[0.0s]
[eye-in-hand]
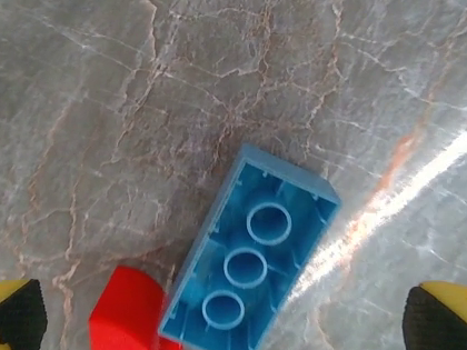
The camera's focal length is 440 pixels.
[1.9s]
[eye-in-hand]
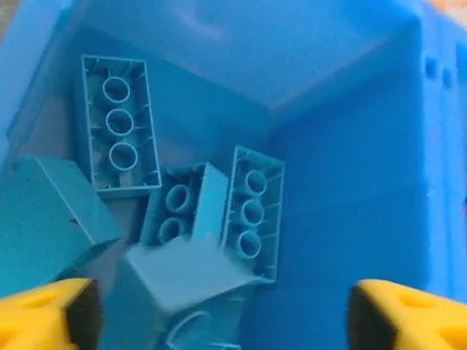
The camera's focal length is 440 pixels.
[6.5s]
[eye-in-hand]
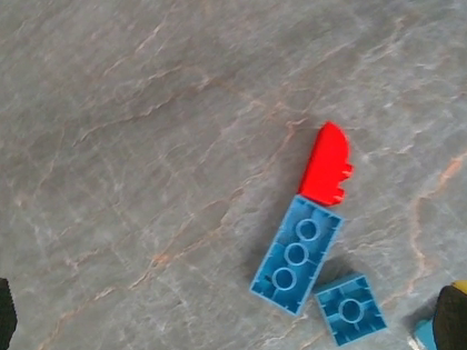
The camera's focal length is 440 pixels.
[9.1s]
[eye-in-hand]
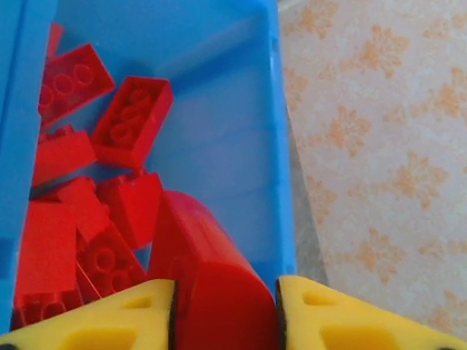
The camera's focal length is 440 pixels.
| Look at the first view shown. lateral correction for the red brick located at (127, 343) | 0.029 meters to the left. |
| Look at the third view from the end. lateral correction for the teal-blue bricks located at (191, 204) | Left. |
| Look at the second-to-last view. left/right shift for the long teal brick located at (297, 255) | 0.044 meters to the right. |
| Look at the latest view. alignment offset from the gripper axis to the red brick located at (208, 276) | 0.003 meters to the left, then 0.016 meters up. |
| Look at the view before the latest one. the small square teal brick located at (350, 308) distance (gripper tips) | 0.189 meters. |
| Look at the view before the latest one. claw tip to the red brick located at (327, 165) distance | 0.177 meters. |
